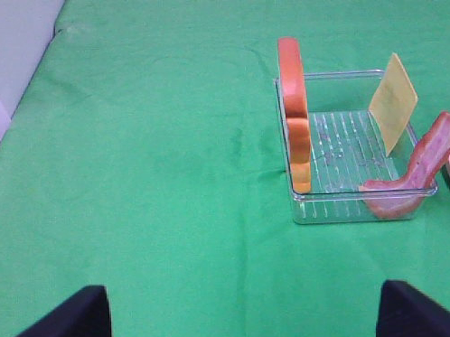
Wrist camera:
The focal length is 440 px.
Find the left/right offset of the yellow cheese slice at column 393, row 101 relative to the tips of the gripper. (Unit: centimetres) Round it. 17 centimetres right to line up with the yellow cheese slice at column 393, row 101.
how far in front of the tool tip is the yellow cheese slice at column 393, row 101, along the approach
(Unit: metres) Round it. 0.38 metres.
